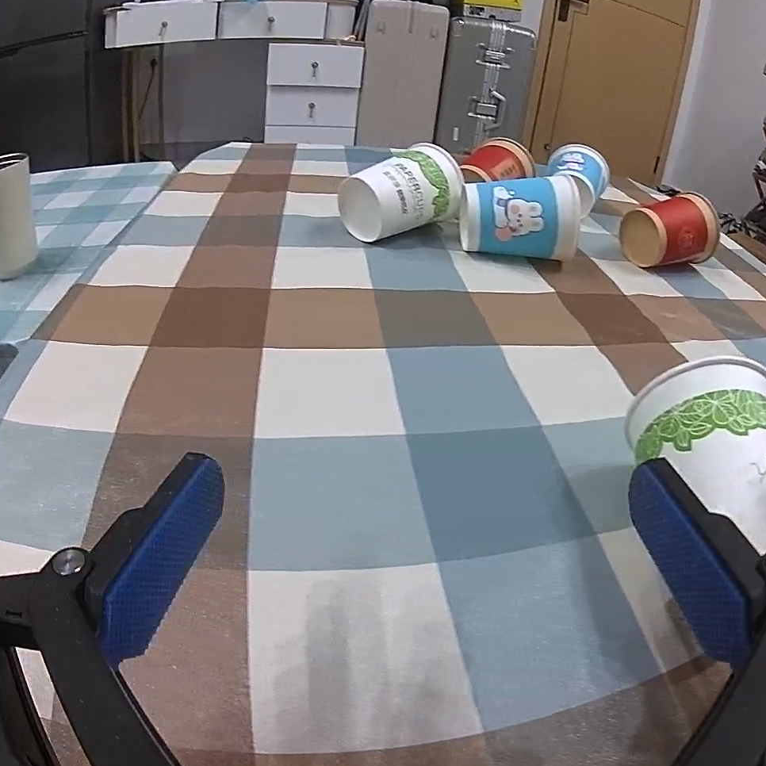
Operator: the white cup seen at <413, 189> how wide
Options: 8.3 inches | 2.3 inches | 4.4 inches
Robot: 2.3 inches
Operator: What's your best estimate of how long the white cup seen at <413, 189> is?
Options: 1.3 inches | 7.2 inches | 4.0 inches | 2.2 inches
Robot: 4.0 inches
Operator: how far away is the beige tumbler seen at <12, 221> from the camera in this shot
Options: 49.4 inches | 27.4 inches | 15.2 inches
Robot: 15.2 inches
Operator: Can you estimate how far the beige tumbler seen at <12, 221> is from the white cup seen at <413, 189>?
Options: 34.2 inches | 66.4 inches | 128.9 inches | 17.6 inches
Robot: 17.6 inches
